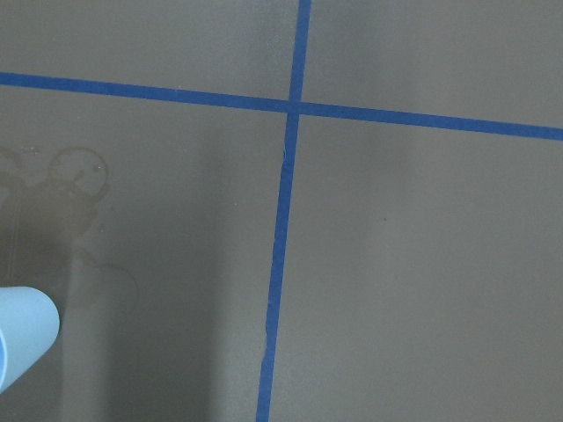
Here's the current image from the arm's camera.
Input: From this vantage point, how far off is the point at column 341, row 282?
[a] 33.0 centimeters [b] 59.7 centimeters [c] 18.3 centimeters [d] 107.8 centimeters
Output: [a]
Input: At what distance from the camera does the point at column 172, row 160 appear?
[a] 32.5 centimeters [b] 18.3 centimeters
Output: [a]
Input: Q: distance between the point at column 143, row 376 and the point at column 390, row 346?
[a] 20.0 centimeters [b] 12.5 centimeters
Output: [a]
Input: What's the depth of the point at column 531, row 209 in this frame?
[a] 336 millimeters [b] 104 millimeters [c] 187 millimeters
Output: [a]
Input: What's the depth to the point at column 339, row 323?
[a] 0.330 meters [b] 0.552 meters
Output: [a]
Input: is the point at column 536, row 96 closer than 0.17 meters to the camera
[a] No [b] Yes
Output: [a]
